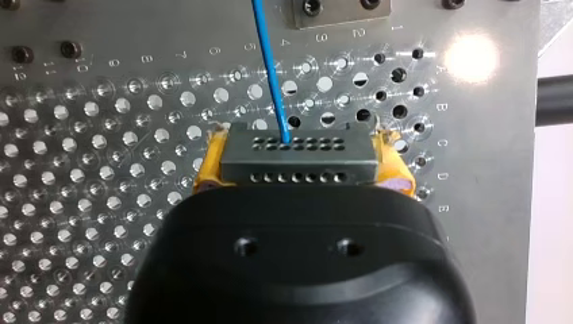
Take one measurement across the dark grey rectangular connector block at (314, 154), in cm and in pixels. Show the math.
Actual span ≈ 4.3 cm
Edge pixels: (223, 154), (376, 154)
Span in the image = 376 - 223 = 153 px
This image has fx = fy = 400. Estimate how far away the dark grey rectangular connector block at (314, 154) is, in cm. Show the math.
Depth = focal length × actual span / span in the image = 400 × 4.3 / 153 = 11.2 cm
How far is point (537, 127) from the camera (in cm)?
25.5
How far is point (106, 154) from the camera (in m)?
0.253
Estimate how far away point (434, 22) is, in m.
0.215
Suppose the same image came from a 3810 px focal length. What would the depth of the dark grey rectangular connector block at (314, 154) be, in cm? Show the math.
Depth = focal length × actual span / span in the image = 3810 × 4.3 / 153 = 107.1 cm
